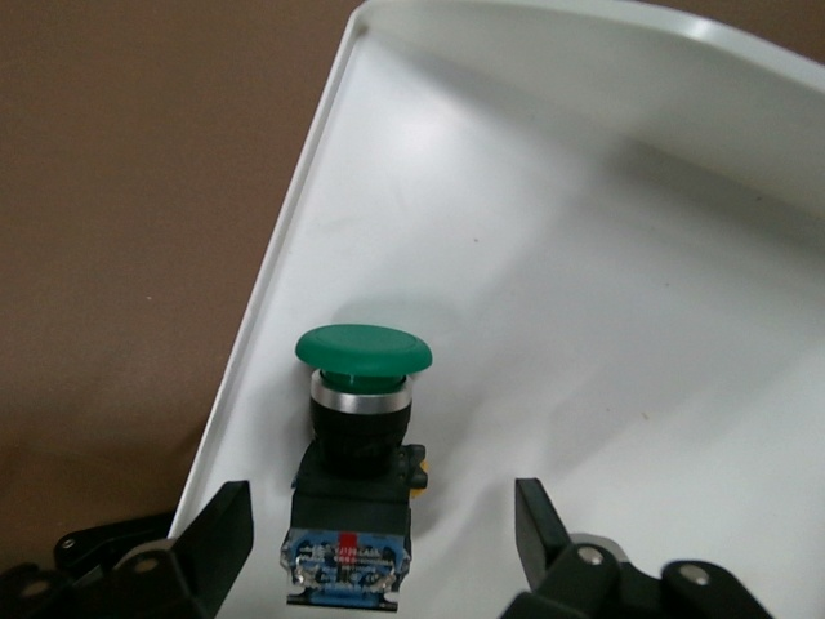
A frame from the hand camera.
fingers -> the green-capped button at column 360, row 426: lateral, vertical, depth? Use mm. No need to be exact.
Answer:
8 mm to the left, 20 mm up and 7 mm forward, relative to the hand.
